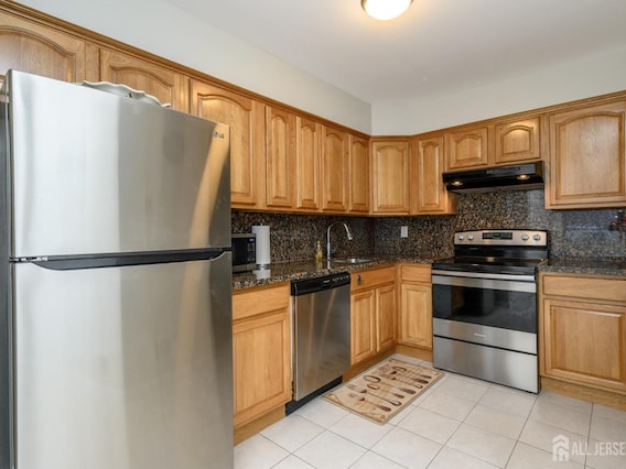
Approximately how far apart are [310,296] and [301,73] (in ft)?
5.83

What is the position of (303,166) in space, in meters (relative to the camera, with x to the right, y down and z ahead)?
(-0.07, -0.53, 2.70)

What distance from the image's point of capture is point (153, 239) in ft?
4.09

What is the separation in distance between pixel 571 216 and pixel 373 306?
1797 mm

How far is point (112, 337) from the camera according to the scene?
3.76 feet

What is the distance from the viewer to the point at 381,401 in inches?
94.6

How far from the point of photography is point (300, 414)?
7.46 feet

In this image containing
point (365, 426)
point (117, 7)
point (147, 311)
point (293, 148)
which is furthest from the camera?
point (293, 148)

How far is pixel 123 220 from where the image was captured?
1.17m

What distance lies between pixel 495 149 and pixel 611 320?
153 cm

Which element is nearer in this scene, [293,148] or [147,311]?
[147,311]

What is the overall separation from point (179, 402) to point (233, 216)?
4.79 feet

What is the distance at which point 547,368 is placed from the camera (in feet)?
8.12

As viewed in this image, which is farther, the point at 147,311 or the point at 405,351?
the point at 405,351

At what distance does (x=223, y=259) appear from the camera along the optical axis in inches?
58.8

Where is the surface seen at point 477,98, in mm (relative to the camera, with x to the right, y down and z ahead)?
(1487, -1228, 3099)

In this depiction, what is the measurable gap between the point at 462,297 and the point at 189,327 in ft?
7.23

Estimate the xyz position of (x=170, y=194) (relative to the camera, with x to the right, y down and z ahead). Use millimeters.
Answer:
(-529, -149, 1286)

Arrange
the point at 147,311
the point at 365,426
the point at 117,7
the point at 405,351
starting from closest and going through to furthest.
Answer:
the point at 147,311, the point at 117,7, the point at 365,426, the point at 405,351

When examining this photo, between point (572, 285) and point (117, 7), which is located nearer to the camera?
point (117, 7)

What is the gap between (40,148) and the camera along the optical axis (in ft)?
3.32

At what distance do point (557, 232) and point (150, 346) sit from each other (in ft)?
10.3

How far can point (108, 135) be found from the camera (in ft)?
3.74
